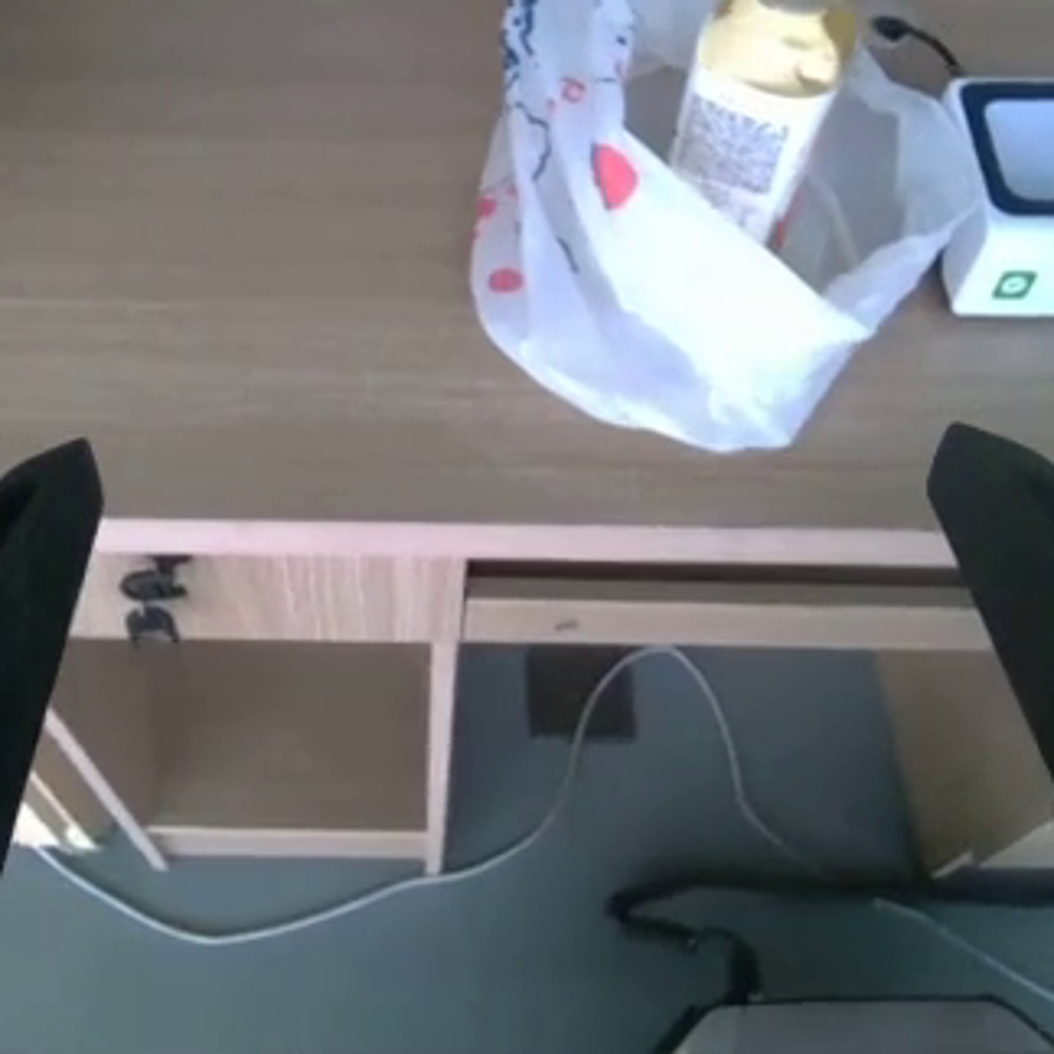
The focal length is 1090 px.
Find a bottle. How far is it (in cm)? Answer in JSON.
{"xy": [778, 37], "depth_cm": 44.0}
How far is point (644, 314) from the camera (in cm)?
47.1
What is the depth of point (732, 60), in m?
0.453
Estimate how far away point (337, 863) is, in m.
1.107
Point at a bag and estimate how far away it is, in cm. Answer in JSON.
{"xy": [667, 321], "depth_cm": 46.5}
